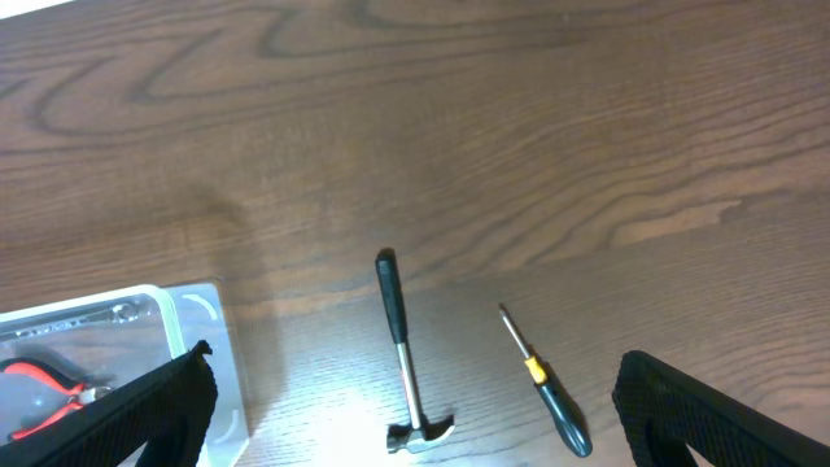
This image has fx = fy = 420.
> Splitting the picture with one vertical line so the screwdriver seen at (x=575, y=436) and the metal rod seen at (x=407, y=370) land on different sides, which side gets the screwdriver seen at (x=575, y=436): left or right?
right
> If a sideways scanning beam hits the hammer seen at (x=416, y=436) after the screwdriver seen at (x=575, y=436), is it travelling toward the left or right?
left
